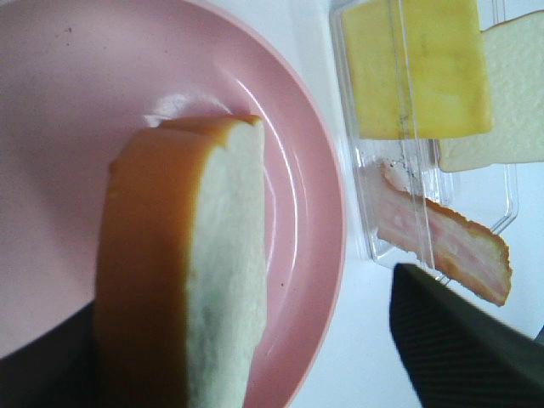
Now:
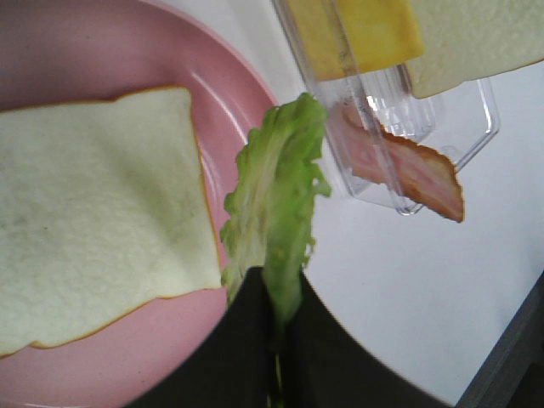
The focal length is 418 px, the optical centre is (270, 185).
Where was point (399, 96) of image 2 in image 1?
[426, 166]
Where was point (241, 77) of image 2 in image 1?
[306, 120]
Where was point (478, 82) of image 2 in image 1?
[505, 167]
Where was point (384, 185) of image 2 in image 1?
[414, 254]
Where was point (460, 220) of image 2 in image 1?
[501, 304]
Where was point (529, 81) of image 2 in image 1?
[531, 173]
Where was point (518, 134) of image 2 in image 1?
[516, 222]
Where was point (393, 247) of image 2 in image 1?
hidden
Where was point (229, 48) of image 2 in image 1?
[304, 89]
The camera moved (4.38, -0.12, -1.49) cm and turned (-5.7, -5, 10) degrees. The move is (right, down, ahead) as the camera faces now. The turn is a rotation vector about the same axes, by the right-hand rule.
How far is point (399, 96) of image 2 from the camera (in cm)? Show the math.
In image 1: (426, 166)
Lens distortion: small
Corrected for the turn = (426, 166) rotated by (5.7, 5, -10) degrees = (462, 91)
Shift in x = 462 - 399 = 63 px
Pixels from centre = 462 - 270 = 192 px
Depth = (focal length * move right - pixels from centre * move ahead) / shift = (418 * 4.38 - 192 * (-1.49)) / 63 = (1830.84 - (-286.08)) / 63 = 2116.92 / 63 = 33.6 cm
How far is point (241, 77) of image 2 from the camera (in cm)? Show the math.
In image 1: (306, 120)
Lens distortion: small
Corrected for the turn = (306, 120) rotated by (5.7, 5, -10) degrees = (328, 67)
Shift in x = 328 - 241 = 87 px
Pixels from centre = 328 - 270 = 58 px
Depth = (focal length * move right - pixels from centre * move ahead) / shift = (418 * 4.38 - 58 * (-1.49)) / 87 = (1830.84 - (-86.42)) / 87 = 1917.26 / 87 = 22.0 cm
